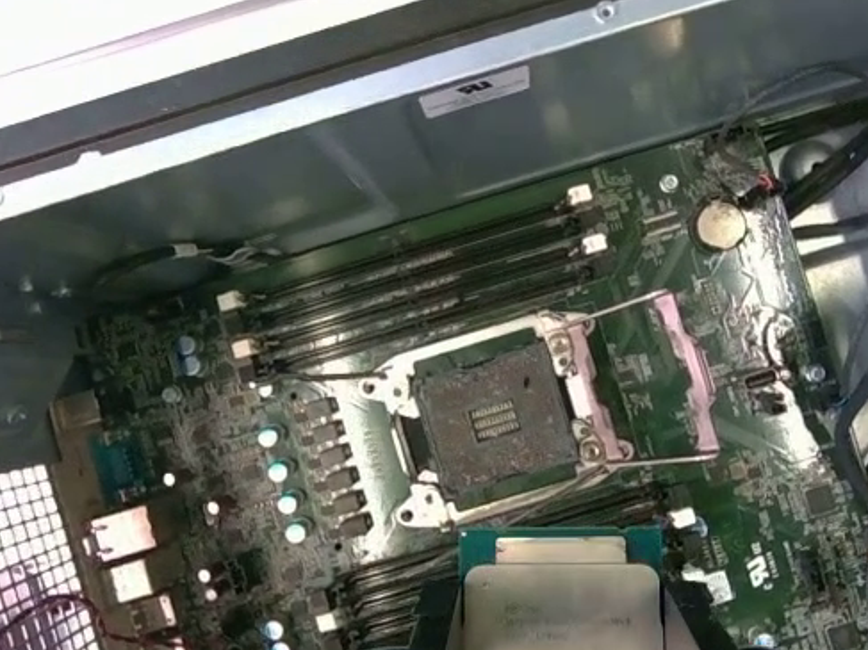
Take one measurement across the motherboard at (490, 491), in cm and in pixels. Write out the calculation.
True size ≈ 29.7 cm
Opposite edges: (115, 600), (834, 393)
Apparent size = √((834 - 115)² + (600 - 393)²) = 748 px
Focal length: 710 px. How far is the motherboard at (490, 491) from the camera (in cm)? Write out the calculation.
Distance = focal length × true size / apparent size = 710 × 29.7 / 748 = 28.2 cm
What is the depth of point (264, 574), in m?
0.297
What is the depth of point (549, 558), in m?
0.157
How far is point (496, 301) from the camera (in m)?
0.297
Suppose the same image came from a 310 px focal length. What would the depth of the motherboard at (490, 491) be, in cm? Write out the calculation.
Distance = focal length × true size / apparent size = 310 × 29.7 / 748 = 12.3 cm
